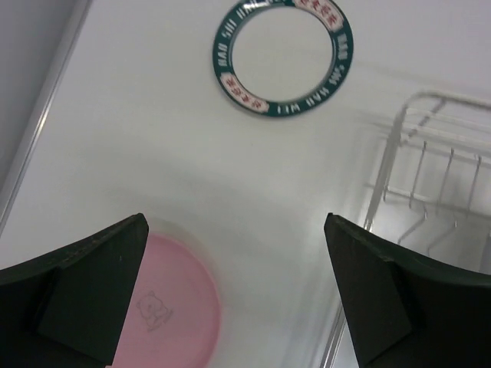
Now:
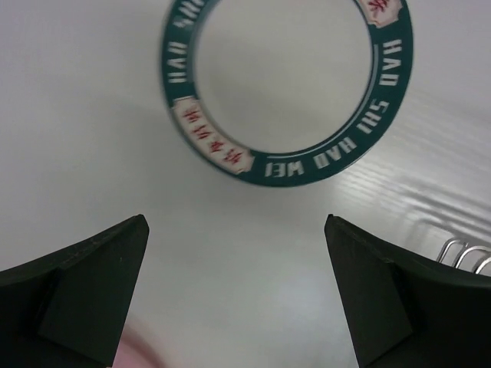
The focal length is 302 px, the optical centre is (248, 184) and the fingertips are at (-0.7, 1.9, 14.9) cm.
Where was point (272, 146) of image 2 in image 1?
[279, 96]
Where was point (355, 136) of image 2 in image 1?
[328, 86]
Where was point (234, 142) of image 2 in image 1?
[256, 97]
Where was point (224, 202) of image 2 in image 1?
[251, 134]
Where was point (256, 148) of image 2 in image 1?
[270, 99]
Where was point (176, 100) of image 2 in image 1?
[222, 73]
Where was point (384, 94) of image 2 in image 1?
[341, 63]
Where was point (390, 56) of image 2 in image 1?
[342, 44]
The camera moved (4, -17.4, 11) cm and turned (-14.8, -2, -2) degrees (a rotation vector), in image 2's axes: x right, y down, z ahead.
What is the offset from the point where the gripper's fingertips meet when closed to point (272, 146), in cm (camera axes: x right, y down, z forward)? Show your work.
In image 1: (279, 96)
Lens distortion: small
Corrected for the turn = (279, 96) rotated by (14.8, 2, 2) degrees = (299, 3)
Disparity in y = 3 − 146 = -143 px
Pixels from centre = 3 − 184 = -181 px
Depth = (focal length × move down − pixels from centre × move ahead) / disparity = (302 × (-17.4) − (-181) × 11) / (-143) = (-5254.8 − (-1991)) / (-143) = -3263.8 / (-143) = 22.8 cm
Right of the camera = (x − centre x) × depth / focal length = (272 − 248) × 22.8 / 302 = 1.8 cm
Down from the camera = (y − centre y) × depth / focal length = (146 − 184) × 22.8 / 302 = -2.9 cm
Offset = (right, down, depth) − fingertips = (1.8, -2.9, 22.8) − (-0.7, 1.9, 14.9) = (2.5, -4.8, 7.9) cm
Is that point where the fingertips would close? no
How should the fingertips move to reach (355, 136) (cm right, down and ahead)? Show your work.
In image 1: (328, 86)
Lens distortion: small
Corrected for the turn = (328, 86) rotated by (14.8, 2, 2) degrees = (356, -9)
Disparity in y = -9 − 136 = -145 px
Pixels from centre = -9 − 184 = -193 px
Depth = (focal length × move down − pixels from centre × move ahead) / disparity = (302 × (-17.4) − (-193) × 11) / (-145) = (-5254.8 − (-2123)) / (-145) = -3131.8 / (-145) = 21.6 cm
Right of the camera = (x − centre x) × depth / focal length = (355 − 248) × 21.6 / 302 = 7.7 cm
Down from the camera = (y − centre y) × depth / focal length = (136 − 184) × 21.6 / 302 = -3.4 cm
Offset = (right, down, depth) − fingertips = (7.7, -3.4, 21.6) − (-0.7, 1.9, 14.9) = (8.4, -5.3, 6.7) cm
Is that point where the fingertips would close? no
